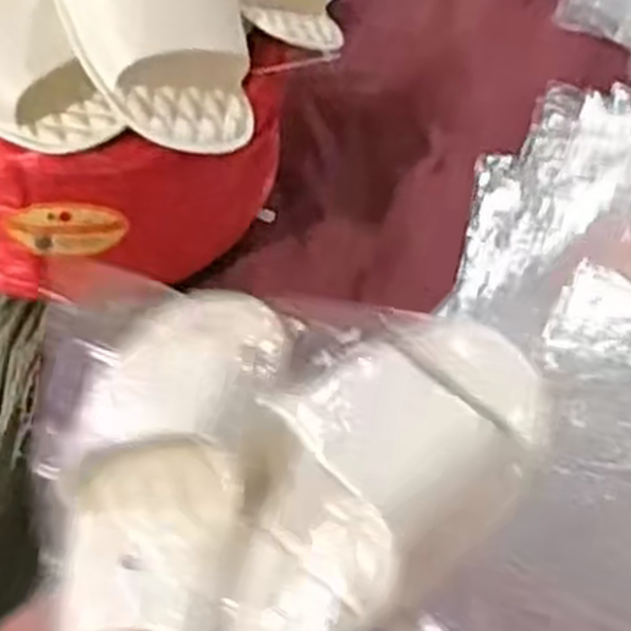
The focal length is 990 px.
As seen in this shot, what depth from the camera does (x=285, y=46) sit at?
0.673m

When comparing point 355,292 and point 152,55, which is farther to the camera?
point 355,292

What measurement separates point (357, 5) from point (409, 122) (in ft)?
0.548

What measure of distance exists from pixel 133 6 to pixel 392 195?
266 mm

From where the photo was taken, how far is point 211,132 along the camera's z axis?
1.985 ft

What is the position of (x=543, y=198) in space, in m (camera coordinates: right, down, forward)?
(0.164, -0.083, 0.730)

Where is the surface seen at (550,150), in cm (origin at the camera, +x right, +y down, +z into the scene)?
(17.9, -12.4, 77.8)

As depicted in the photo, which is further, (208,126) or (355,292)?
(355,292)

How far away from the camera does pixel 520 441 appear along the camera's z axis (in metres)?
0.436

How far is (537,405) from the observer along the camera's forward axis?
0.455 meters

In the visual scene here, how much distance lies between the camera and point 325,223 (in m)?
0.762

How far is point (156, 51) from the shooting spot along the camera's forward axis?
23.26 inches

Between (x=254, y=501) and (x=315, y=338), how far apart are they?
0.295ft

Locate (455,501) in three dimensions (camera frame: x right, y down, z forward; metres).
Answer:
(0.061, 0.081, 0.430)

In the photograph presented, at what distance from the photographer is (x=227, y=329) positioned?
0.503 meters

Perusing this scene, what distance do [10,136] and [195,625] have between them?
0.316m

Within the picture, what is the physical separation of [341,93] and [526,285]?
27.7cm

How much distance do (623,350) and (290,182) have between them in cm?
29.8

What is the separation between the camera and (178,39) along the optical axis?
60.0 centimetres

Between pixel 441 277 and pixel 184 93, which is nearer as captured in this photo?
pixel 184 93

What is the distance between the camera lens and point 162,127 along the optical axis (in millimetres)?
583
